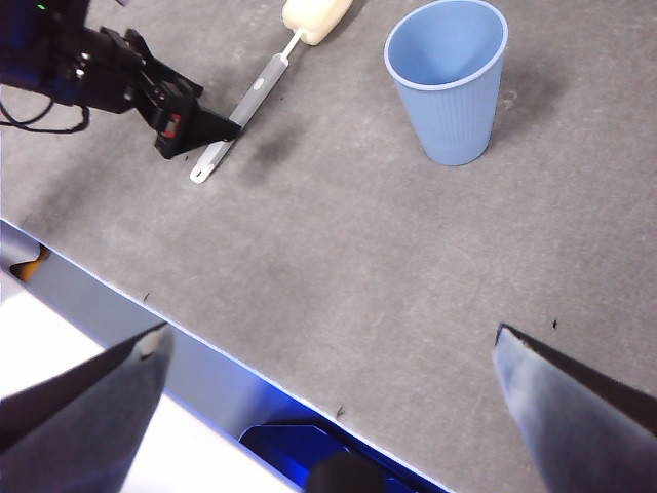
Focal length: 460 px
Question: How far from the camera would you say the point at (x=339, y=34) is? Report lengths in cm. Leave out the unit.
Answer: 51.0

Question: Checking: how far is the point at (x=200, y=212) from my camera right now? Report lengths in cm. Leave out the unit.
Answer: 46.0

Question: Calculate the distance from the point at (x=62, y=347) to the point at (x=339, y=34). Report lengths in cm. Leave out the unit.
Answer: 42.6

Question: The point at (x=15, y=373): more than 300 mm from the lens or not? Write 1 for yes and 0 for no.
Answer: 1

